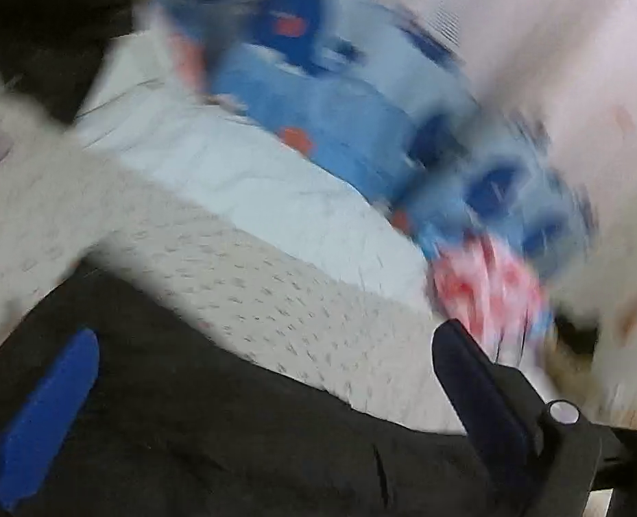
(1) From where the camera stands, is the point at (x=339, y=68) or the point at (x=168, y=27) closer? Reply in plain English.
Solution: It's the point at (x=168, y=27).
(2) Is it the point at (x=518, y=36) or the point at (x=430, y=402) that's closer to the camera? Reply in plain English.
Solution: The point at (x=430, y=402) is closer to the camera.
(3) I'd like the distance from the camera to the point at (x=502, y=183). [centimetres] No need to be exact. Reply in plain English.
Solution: I'd estimate 112 centimetres.
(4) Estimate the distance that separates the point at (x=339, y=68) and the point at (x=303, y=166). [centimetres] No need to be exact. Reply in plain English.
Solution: Somewhere around 27 centimetres.
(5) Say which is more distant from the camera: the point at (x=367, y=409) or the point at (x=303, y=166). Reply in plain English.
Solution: The point at (x=303, y=166) is the more distant one.
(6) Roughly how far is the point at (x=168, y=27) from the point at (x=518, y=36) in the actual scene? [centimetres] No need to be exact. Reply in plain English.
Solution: Somewhere around 95 centimetres.
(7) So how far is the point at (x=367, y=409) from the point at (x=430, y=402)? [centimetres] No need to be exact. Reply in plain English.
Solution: approx 16 centimetres
